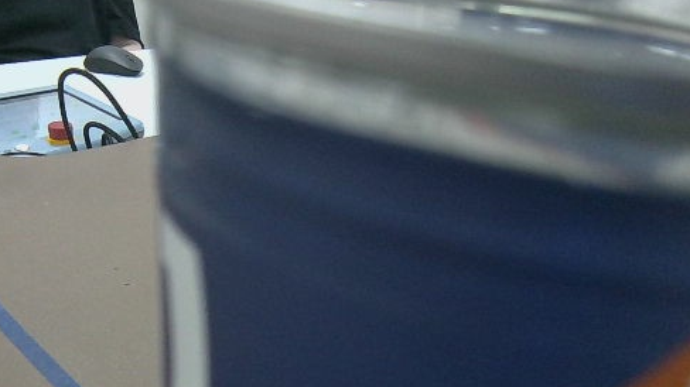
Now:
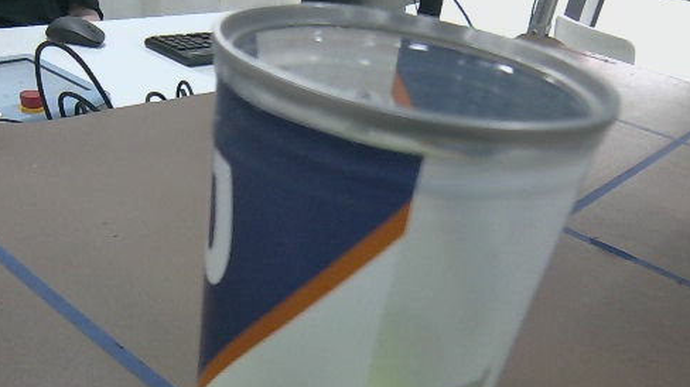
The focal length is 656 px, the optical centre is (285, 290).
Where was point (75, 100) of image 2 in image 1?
[101, 131]
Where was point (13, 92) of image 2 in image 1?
[43, 124]
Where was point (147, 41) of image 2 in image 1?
hidden
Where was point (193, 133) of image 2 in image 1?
hidden
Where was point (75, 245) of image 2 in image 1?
[78, 296]
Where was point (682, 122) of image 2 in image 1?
out of view
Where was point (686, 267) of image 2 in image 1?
out of view
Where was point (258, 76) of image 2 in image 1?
moved
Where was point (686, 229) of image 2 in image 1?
out of view
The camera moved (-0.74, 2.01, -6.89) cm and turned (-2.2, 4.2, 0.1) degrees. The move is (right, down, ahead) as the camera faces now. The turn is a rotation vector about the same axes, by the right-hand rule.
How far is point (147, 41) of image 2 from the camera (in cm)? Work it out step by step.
Same point in image 1: hidden, so can't triangulate
Depth by eye: about 124.0 cm
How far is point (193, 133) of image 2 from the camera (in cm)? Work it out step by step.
Same point in image 1: hidden, so can't triangulate
Depth by eye: about 64.0 cm
